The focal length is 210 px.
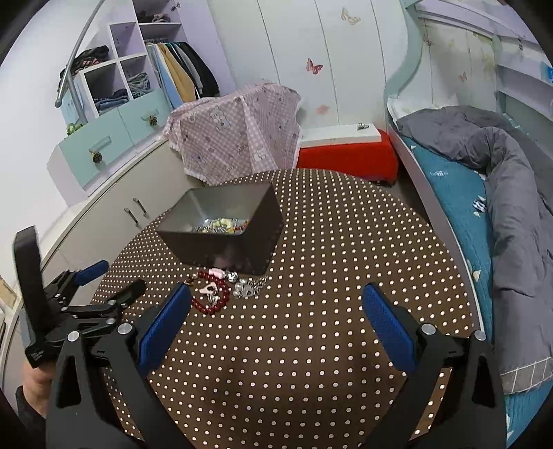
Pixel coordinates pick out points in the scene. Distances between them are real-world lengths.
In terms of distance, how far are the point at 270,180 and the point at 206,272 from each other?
0.699 feet

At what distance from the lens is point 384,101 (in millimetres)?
1232

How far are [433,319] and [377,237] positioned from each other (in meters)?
0.12

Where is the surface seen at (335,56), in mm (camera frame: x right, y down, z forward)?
(420, -1186, 1105)

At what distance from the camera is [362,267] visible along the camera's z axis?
21.3 centimetres

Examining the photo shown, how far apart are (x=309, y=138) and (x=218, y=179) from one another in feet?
2.25

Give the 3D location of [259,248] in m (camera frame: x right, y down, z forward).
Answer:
(-0.018, 0.024, 0.229)

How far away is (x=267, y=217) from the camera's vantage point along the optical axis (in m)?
0.25

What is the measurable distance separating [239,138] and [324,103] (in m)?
0.85

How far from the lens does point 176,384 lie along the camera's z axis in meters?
0.15

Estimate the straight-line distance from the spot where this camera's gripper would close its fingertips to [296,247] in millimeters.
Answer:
133

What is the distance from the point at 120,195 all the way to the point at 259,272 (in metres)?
0.82

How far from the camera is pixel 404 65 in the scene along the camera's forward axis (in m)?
0.97

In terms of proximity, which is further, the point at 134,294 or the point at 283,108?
the point at 283,108

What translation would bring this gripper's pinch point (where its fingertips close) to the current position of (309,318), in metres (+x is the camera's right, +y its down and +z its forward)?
(0.030, 0.052, 0.058)

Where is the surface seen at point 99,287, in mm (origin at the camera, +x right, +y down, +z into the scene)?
(-340, 119, 294)

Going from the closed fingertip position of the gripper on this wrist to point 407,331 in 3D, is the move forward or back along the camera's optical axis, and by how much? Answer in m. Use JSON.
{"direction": "back", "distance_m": 0.065}

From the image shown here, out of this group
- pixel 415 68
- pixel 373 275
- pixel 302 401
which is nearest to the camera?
pixel 302 401

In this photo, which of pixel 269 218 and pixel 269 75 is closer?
pixel 269 218

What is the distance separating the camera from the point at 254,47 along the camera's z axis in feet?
3.80

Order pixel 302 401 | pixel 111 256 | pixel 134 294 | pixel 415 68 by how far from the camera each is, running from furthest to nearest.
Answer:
pixel 415 68
pixel 111 256
pixel 134 294
pixel 302 401

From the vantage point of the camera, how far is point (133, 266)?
315mm

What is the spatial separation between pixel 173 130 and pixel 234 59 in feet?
2.73

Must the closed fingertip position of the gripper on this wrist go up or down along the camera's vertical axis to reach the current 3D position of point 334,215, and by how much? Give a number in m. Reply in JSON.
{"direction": "up", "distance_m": 0.050}

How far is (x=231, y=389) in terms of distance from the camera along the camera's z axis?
0.15 metres

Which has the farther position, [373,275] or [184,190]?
[184,190]

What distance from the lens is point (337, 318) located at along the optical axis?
179mm
